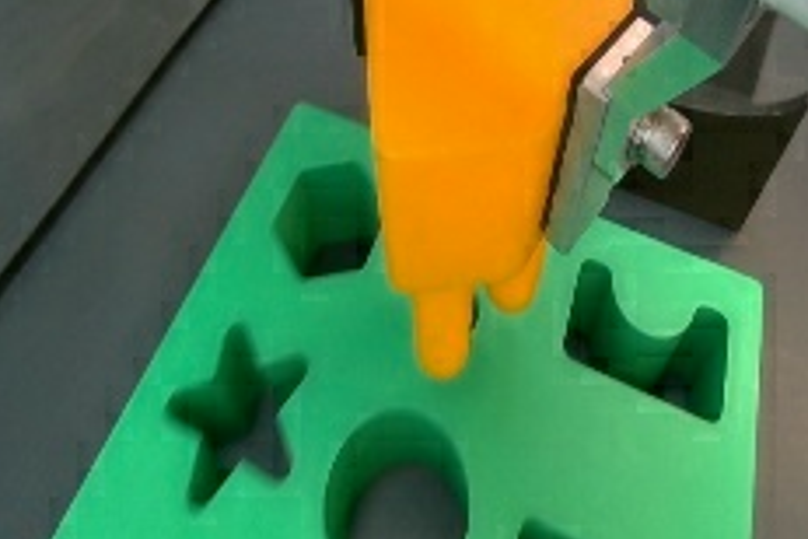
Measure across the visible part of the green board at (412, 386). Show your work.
True size ≈ 24.5 cm
Edge pixels: (141, 386), (757, 386)
Size in pixels = 757 - 141 = 616 px
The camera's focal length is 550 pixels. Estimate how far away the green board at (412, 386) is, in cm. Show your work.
Distance from the camera = focal length * true size / size in pixels = 550 * 24.5 / 616 = 21.9 cm
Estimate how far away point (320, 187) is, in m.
0.277
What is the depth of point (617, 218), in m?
0.309
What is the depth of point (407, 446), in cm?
23.6
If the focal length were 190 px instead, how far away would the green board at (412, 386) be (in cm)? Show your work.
Distance from the camera = focal length * true size / size in pixels = 190 * 24.5 / 616 = 7.6 cm
